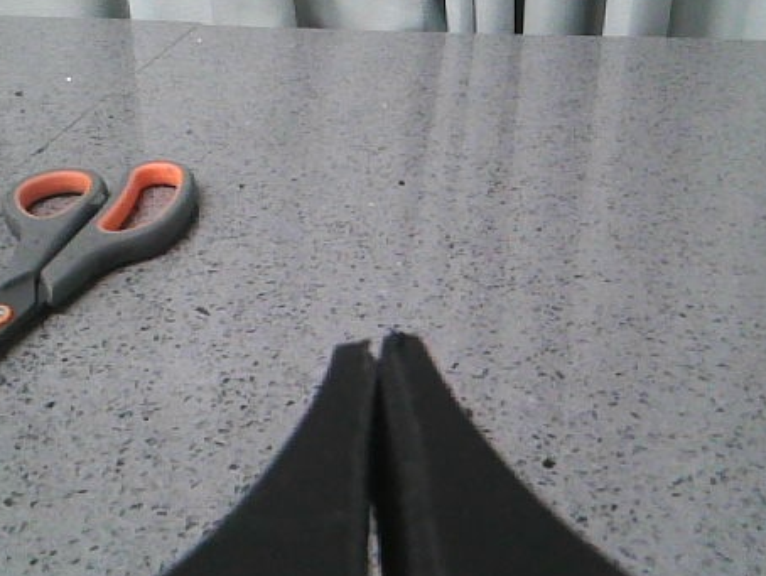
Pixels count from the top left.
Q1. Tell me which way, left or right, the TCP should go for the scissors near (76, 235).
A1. left

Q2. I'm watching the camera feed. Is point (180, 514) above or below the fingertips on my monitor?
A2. below

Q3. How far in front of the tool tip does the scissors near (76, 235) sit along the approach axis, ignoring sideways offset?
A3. 0.186 meters

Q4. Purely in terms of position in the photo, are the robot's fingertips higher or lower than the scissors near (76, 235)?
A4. lower

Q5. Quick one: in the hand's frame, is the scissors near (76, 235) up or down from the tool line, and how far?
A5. 0.059 meters down

